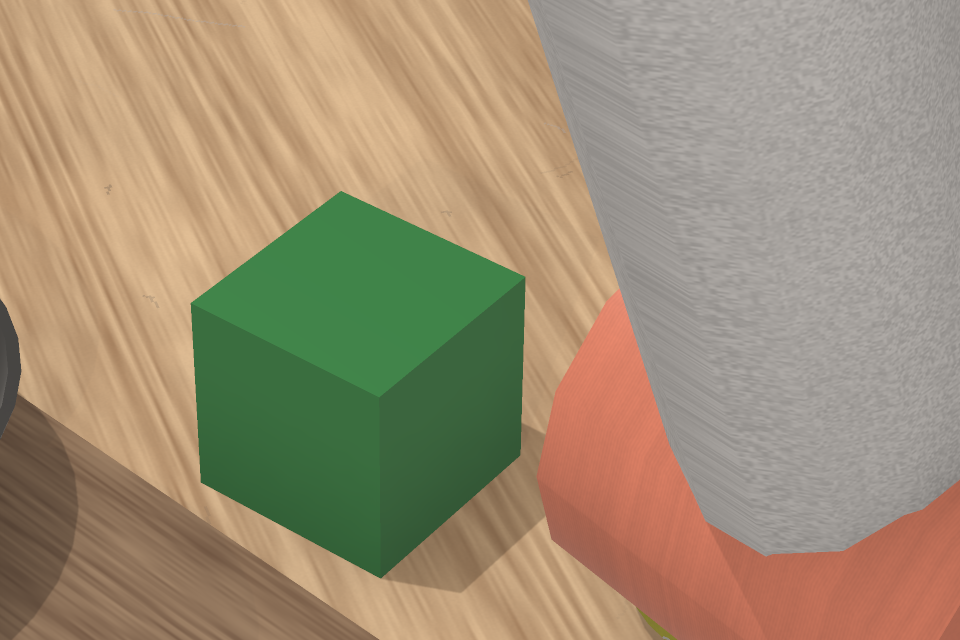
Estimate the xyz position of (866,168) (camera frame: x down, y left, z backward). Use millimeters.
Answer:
(-21, -53, -427)

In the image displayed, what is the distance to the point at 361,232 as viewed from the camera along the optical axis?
731 millimetres

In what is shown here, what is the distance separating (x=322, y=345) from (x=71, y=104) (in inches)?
7.68

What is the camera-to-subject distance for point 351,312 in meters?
0.707

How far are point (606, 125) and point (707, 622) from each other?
118 millimetres

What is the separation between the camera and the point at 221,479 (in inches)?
29.02

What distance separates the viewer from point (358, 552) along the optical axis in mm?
718

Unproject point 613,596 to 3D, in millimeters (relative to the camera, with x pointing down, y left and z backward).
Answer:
(63, -30, -714)

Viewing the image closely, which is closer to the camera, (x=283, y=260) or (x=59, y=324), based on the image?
(x=283, y=260)

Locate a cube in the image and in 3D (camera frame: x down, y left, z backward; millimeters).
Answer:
[359,381], at (14, 26, -688)

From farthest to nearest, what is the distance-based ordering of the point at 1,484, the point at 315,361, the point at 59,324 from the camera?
the point at 59,324 → the point at 1,484 → the point at 315,361

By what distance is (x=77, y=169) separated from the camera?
0.841 meters

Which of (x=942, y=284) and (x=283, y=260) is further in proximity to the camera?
(x=283, y=260)

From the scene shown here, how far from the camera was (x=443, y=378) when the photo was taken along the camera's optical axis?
0.705 meters

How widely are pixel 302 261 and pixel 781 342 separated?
0.929 ft

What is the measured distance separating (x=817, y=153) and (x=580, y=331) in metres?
0.370

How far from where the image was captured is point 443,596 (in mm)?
714

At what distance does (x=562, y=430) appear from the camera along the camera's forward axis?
0.531 meters
